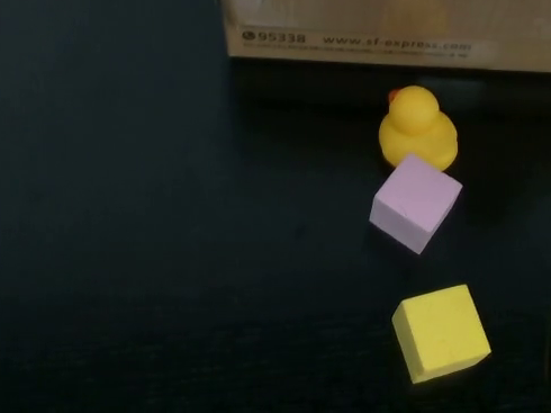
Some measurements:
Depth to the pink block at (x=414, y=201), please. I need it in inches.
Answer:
14.9
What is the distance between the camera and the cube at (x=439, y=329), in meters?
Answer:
0.344
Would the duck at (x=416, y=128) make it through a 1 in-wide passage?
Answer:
No.
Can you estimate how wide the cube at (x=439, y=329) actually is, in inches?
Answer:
1.7
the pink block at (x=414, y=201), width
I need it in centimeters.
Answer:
3.8
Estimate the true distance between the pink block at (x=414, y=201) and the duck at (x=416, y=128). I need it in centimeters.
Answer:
5.0
